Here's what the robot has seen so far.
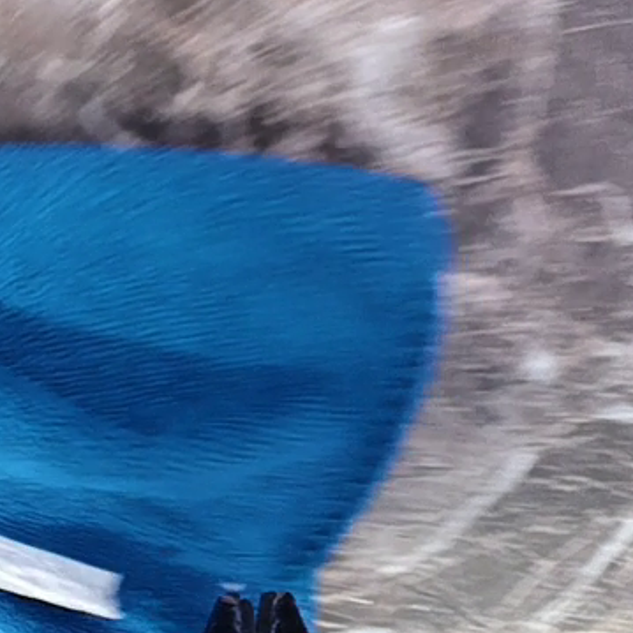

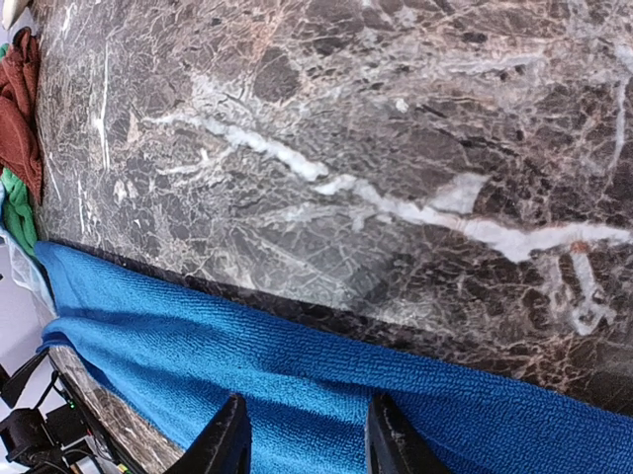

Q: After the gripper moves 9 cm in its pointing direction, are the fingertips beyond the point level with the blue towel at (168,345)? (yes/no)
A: yes
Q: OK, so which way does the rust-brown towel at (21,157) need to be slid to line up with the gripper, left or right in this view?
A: right
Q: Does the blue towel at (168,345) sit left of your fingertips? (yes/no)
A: yes
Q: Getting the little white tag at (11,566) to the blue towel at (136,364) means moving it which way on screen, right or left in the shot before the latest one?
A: right
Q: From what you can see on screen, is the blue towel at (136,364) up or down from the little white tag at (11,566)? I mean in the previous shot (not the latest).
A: up
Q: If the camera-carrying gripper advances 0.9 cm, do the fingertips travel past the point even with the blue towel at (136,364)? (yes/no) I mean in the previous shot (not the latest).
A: no
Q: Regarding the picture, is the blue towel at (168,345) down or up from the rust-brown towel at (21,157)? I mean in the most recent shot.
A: down
